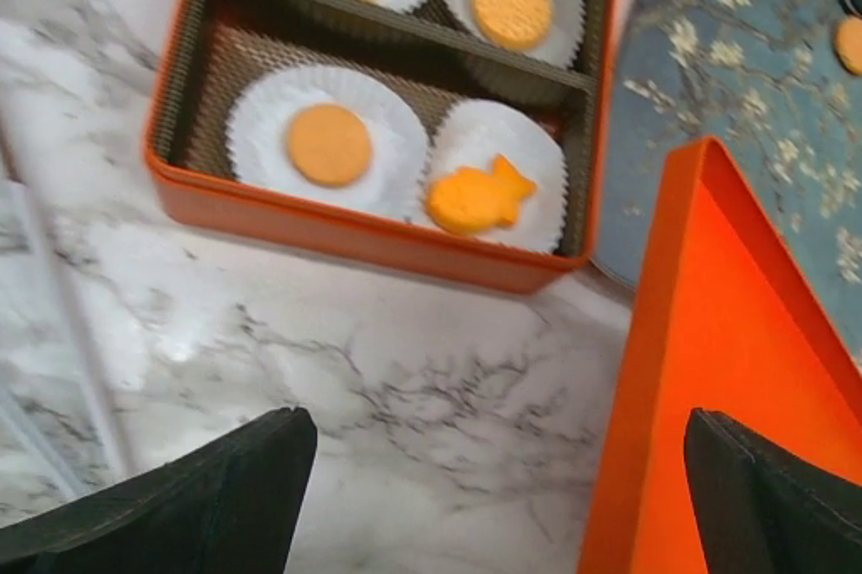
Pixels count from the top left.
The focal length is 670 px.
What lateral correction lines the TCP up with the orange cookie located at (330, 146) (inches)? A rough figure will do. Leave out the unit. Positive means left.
4
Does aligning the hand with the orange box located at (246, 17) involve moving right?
no
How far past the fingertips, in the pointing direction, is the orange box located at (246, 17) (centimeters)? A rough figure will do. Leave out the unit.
24
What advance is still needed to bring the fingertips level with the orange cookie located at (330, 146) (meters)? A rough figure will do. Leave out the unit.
0.20
